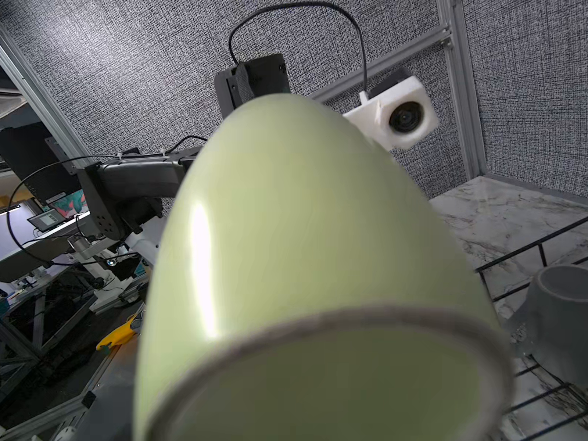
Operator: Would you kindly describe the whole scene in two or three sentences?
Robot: A pale green, cup-like object fills the middle of the view, with its rim towards the bottom. Behind it are speckled grey partition panels, a white camera with a black cable and a black mechanical arm. A grey mug sits on a black wire rack at the right, and a cluttered work area can be seen at the left.
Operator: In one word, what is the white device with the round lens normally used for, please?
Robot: Filming
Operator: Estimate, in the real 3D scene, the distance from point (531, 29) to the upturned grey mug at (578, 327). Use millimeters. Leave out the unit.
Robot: 571
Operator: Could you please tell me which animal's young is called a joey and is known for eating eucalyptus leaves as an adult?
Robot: The koala
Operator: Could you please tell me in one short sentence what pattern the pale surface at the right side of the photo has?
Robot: It has a white and grey marble-like pattern.
